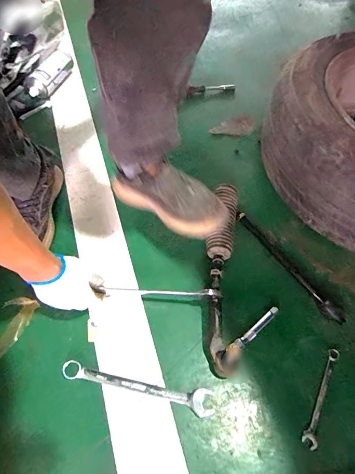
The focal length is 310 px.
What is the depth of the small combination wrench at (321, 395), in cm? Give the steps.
Opposite edges: (333, 348), (310, 449)
True span parallel to the image plane ≈ 17.5 cm
Span in pixels = √((333 − 310)² + (449 − 348)²) = 104 px
Depth = focal length × true span ÷ span in pixels = 310 × 17.5 ÷ 104 = 52.2 cm
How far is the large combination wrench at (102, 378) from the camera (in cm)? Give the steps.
Opposite edges: (62, 366), (214, 410)
True span parallel to the image plane ≈ 26.5 cm
Span in pixels = √((214 − 62)² + (410 − 366)²) = 158 px
Depth = focal length × true span ÷ span in pixels = 310 × 26.5 ÷ 158 = 52.0 cm
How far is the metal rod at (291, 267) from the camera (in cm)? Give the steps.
Opposite edges: (236, 215), (343, 323)
True span parallel to the image plane ≈ 31.6 cm
Span in pixels = √((343 − 236)² + (323 − 215)²) = 152 px
Depth = focal length × true span ÷ span in pixels = 310 × 31.6 ÷ 152 = 64.4 cm
